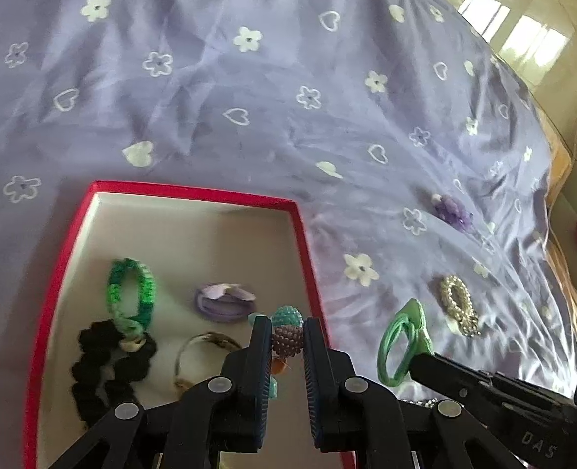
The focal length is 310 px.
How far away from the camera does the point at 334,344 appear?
0.252 meters

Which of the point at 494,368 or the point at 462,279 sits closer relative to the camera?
the point at 494,368

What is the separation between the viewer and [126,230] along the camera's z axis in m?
0.255

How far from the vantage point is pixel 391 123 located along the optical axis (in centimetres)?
53.5

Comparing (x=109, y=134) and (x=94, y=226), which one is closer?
(x=94, y=226)

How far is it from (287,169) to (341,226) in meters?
0.097

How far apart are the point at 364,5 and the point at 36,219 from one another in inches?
22.69

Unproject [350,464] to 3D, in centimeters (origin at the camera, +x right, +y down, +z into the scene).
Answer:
(4.3, 15.5, 16.2)

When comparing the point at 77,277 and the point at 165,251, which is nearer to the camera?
the point at 77,277

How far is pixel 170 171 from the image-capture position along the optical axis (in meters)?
0.323

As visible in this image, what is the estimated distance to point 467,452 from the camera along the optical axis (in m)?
0.046

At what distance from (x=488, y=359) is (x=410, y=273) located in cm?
15.8

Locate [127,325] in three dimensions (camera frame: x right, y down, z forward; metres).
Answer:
(-0.108, 0.060, 0.178)

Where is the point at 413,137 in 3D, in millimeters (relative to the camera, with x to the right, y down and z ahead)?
(248, -196, 552)

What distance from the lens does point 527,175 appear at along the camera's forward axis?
2.105 ft

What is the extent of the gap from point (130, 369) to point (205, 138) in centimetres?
28.3

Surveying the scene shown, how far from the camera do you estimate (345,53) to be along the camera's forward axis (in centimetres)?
46.2

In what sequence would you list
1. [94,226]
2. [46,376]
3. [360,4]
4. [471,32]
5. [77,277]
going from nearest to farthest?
[46,376] → [77,277] → [94,226] → [360,4] → [471,32]

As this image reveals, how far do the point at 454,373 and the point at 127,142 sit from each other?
38.8cm

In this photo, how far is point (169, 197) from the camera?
0.282 metres

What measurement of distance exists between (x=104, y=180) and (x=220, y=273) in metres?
0.165

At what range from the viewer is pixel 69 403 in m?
0.144

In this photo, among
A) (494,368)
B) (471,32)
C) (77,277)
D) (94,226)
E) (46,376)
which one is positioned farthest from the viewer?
(471,32)
